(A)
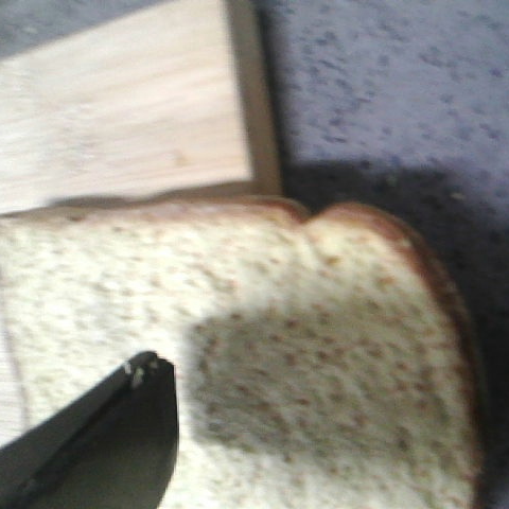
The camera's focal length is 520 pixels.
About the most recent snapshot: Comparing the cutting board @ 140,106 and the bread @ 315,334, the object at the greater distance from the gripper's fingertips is the cutting board.
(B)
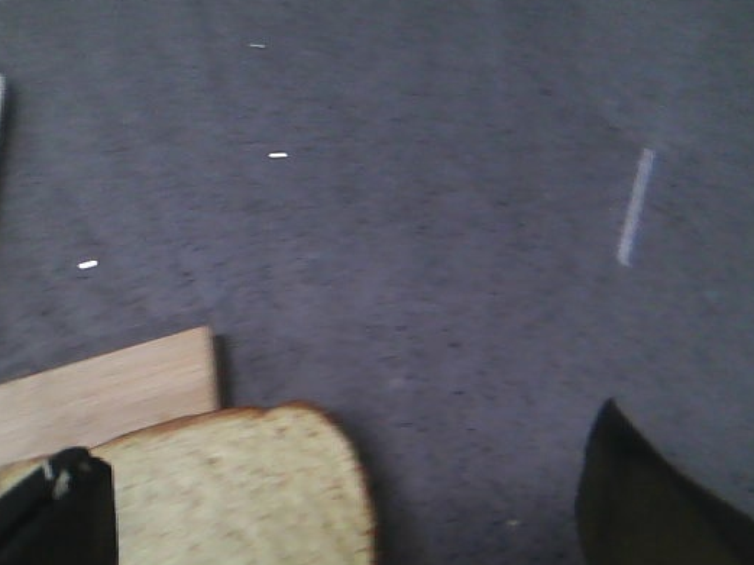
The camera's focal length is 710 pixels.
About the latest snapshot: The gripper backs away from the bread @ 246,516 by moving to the right.
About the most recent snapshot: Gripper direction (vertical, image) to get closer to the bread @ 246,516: down.
